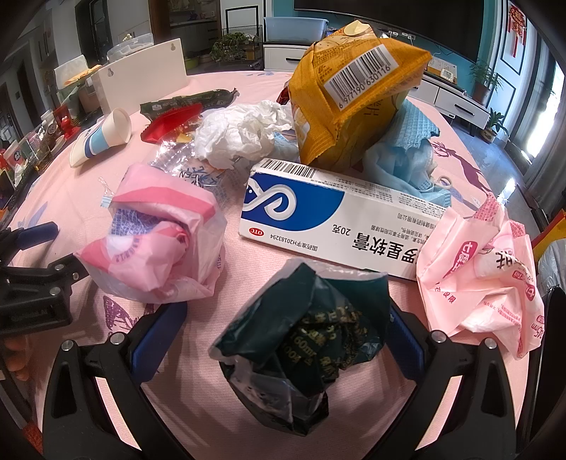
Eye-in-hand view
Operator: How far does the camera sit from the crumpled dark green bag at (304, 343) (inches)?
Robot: 2.4 inches
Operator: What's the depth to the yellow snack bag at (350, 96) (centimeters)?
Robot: 8.6 centimeters
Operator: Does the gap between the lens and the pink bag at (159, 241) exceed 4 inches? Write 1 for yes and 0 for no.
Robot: 0
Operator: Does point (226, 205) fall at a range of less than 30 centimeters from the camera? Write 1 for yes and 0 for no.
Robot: 1
